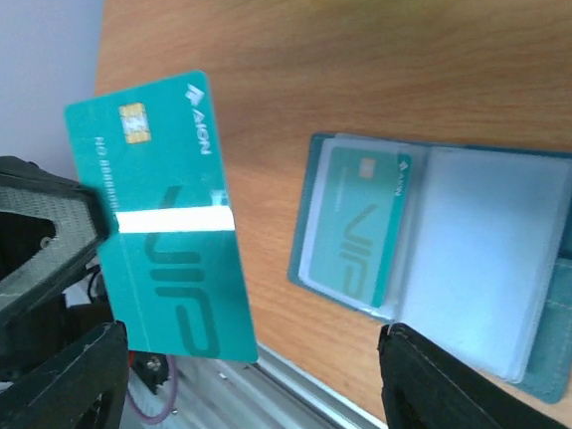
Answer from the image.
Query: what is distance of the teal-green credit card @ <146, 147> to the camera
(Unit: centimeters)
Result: 11.1 centimeters
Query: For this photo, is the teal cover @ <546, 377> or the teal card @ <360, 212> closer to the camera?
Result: The teal cover
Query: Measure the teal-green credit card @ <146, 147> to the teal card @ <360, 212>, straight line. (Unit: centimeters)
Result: 14.7 centimeters
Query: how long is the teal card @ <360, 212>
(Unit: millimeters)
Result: 84 millimeters
